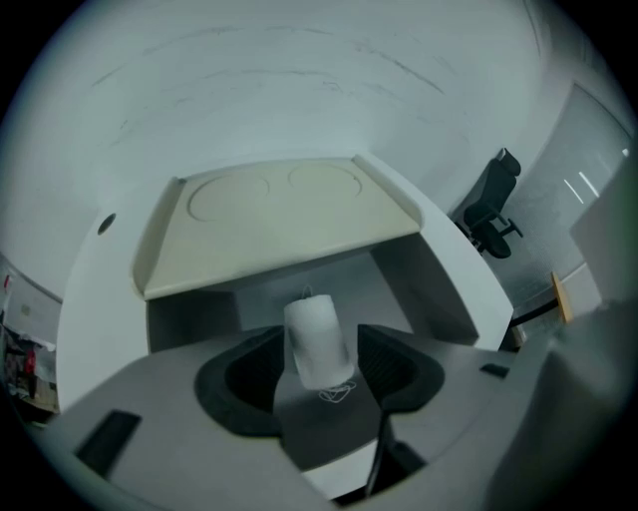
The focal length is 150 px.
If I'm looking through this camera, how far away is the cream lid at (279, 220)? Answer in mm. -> About 108mm.
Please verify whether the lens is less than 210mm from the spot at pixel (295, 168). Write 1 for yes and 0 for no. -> 1
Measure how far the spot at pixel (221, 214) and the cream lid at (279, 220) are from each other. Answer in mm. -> About 48mm.
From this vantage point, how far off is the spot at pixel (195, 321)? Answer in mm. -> About 114mm.
